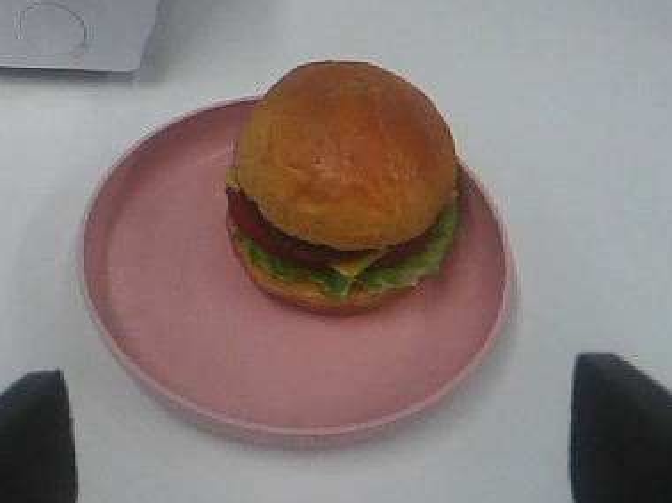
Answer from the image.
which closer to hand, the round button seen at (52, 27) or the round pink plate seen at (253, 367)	The round pink plate
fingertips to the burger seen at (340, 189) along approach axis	24.3 cm
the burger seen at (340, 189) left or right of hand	Right
